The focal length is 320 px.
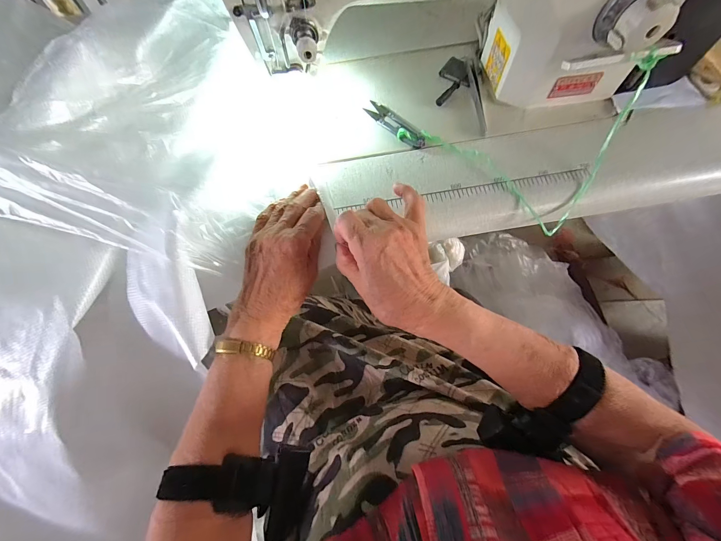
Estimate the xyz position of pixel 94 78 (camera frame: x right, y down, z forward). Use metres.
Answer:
(-0.268, -0.194, 0.321)

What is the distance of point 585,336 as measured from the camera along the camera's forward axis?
784 millimetres

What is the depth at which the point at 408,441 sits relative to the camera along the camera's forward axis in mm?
313

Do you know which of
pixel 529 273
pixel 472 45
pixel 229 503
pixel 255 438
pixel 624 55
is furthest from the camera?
pixel 529 273

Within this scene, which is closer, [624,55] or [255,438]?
[255,438]

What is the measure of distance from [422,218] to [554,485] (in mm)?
226

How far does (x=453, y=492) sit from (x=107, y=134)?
439mm

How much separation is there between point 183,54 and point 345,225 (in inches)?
11.10

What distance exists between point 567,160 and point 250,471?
443 millimetres

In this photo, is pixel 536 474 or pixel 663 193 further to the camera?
pixel 663 193

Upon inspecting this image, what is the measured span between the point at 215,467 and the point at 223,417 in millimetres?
34

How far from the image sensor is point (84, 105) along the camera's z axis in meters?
0.320

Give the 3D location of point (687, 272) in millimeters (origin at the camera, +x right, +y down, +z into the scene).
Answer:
(575, 4, 561)

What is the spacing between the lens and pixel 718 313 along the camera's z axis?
0.530 meters

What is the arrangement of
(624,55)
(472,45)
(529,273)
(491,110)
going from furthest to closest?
(529,273) > (472,45) > (491,110) > (624,55)

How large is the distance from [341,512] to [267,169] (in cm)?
36.2

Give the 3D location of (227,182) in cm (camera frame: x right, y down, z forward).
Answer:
(-14.2, -9.4, 34.0)

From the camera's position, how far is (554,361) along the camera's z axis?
10.10 inches

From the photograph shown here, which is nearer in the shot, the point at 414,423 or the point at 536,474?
the point at 536,474

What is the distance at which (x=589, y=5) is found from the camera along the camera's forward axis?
0.967 ft

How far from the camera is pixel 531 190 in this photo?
13.82 inches

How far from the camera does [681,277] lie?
1.857 ft

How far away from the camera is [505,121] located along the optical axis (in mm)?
386
